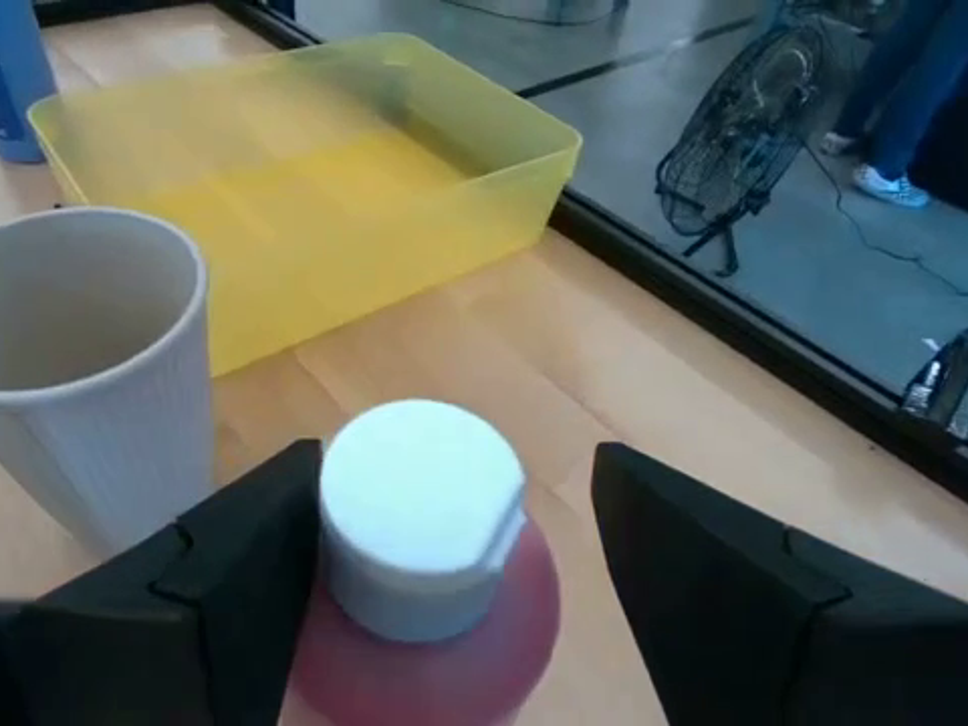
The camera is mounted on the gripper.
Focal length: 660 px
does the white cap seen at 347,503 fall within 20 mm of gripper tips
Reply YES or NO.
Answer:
NO
